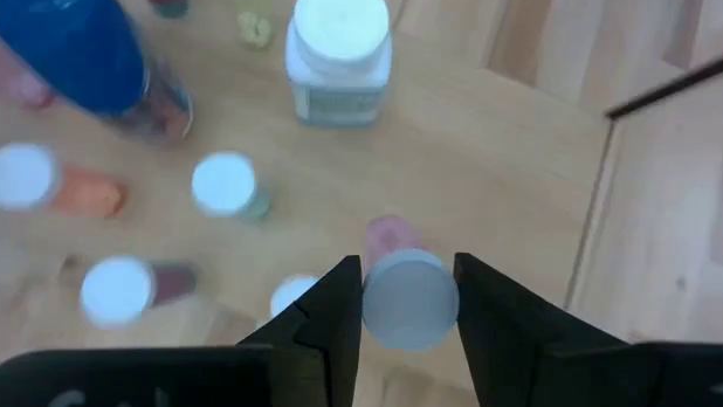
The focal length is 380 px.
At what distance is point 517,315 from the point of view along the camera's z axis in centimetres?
6.8

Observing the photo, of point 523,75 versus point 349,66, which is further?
point 523,75

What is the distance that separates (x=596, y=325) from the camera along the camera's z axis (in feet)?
0.910

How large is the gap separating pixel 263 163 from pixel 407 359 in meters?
0.142

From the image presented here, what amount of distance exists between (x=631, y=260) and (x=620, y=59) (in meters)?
0.167

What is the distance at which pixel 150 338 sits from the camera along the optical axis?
0.247 meters

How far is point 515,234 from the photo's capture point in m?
0.234

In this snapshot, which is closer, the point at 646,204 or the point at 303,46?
the point at 303,46

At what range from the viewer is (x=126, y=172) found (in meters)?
0.217

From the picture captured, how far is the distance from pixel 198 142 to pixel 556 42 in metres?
0.287

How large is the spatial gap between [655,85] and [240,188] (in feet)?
1.140

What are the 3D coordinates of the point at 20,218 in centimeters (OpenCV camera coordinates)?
(-18.7, 0.8, 20.9)

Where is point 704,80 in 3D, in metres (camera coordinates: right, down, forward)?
(0.175, -0.063, 0.188)

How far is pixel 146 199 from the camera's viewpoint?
0.710ft

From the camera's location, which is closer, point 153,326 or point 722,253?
point 153,326

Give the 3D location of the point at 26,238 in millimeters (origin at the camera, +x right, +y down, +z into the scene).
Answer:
(-183, 19, 209)

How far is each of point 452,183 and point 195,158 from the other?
0.154 metres

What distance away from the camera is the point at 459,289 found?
0.312 ft

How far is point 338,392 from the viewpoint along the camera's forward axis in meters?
0.074

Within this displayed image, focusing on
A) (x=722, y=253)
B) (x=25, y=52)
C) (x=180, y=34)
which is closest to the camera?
(x=25, y=52)

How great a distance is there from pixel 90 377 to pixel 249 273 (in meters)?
0.184

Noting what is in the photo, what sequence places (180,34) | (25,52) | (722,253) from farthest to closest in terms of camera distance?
(722,253) > (180,34) > (25,52)

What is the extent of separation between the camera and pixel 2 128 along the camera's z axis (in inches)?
8.44
